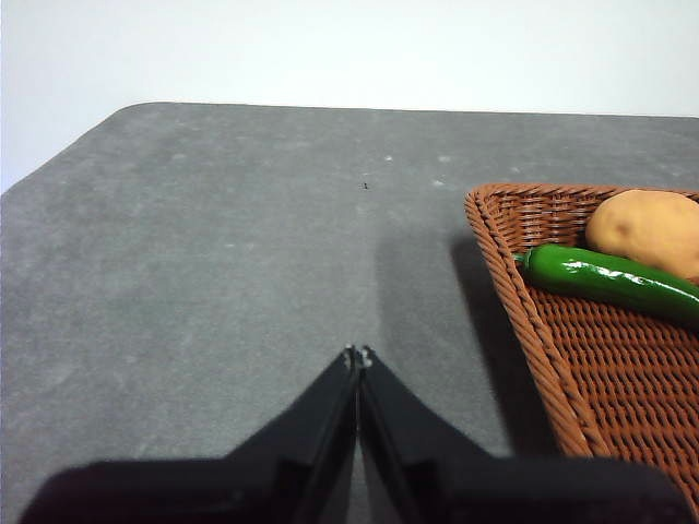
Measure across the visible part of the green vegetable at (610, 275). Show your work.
True span ≈ 3.0 cm
Edges: (604, 302), (616, 256)
Span in the image = √((616 - 604)² + (302 - 256)²) = 48 px
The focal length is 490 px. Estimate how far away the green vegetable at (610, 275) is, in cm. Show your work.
Distance = focal length × true span / span in the image = 490 × 3.0 / 48 = 30.6 cm
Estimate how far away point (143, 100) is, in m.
0.721
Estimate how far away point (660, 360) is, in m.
0.291
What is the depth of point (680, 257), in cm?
31.1
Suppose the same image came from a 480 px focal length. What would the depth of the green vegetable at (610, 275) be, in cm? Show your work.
Distance = focal length × true span / span in the image = 480 × 3.0 / 48 = 30.0 cm
